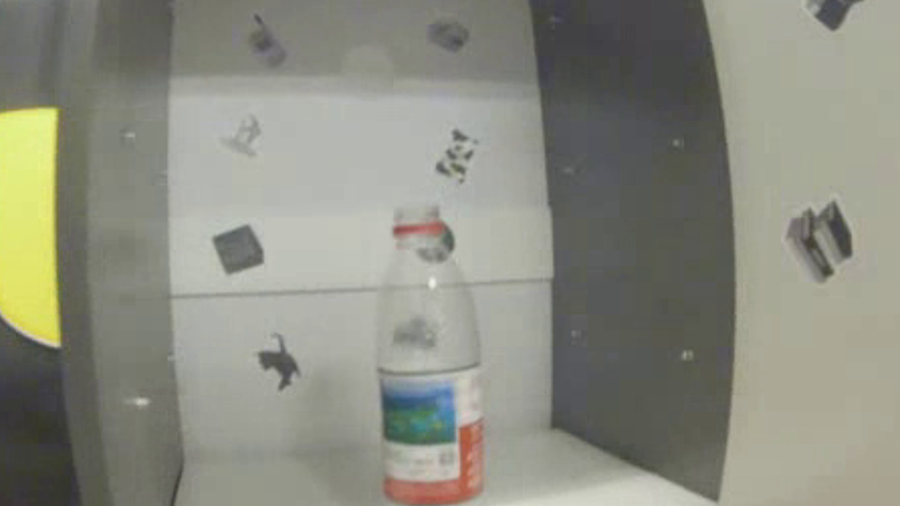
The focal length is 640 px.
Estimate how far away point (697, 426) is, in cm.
37.7
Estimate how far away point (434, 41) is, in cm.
60.1
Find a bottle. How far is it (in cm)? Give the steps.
Position in the image: (428, 317)
Endpoints: (380, 377), (479, 373)
Apparent span = sqrt((479 - 380)^2 + (377 - 373)^2) = 99 px
Actual span: about 5.6 cm
Depth = focal length * actual span / apparent span = 640 * 5.6 / 99 = 36.2 cm
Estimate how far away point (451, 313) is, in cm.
36.2
